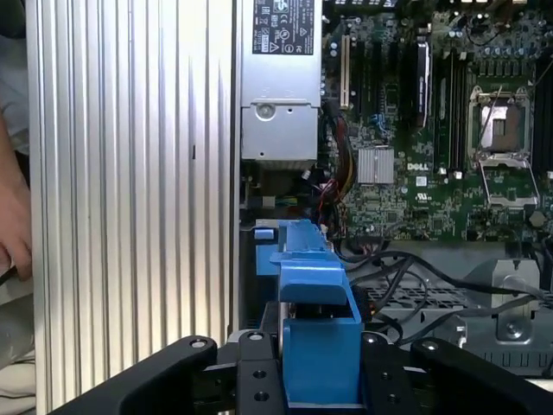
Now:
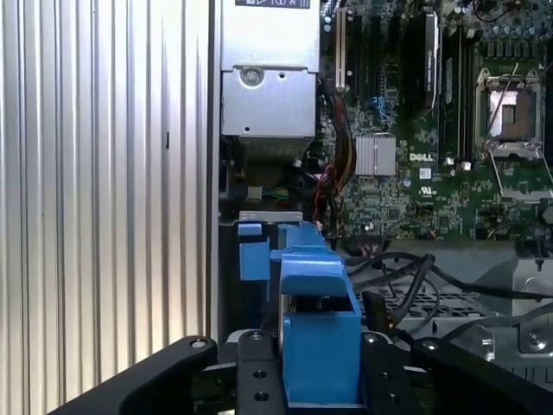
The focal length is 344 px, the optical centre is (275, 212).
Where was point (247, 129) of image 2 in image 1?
[262, 154]
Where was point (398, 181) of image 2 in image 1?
[397, 188]
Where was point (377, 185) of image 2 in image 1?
[377, 192]
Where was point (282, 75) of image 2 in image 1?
[290, 110]
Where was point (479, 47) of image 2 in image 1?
[472, 66]
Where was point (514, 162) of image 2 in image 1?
[504, 171]
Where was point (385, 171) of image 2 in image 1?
[385, 179]
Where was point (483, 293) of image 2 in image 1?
[469, 288]
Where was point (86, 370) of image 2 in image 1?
[126, 351]
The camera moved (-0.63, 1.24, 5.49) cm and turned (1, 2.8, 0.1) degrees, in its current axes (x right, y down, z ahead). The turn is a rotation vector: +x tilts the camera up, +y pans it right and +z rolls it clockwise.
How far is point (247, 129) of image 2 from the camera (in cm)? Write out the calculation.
Match in image 1: (262, 154)
Lens distortion: small
Without the rotation = (262, 154) rotated by (-1, -2.8, -0.1) degrees = (245, 160)
Parallax in y = 160 - 129 = 31 px
Pixels from centre = 160 - 212 = -52 px
Depth = (focal length * move down - pixels from centre * move ahead) / parallax = (344 * 1.24 - (-52) * 5.49) / 31 = (426.56 - (-285.48)) / 31 = 712.04 / 31 = 23.0 cm
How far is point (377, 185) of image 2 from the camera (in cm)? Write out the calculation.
Match in image 1: (377, 192)
Lens distortion: small
Without the rotation = (377, 192) rotated by (-1, -2.8, -0.1) degrees = (359, 198)
Parallax in x = 359 - 377 = -18 px
Pixels from centre = 359 - 275 = 84 px
Depth = (focal length * move right - pixels from centre * move ahead) / parallax = (344 * (-0.63) - 84 * 5.49) / (-18) = (-216.72 - 461.16) / (-18) = -677.88 / (-18) = 37.7 cm
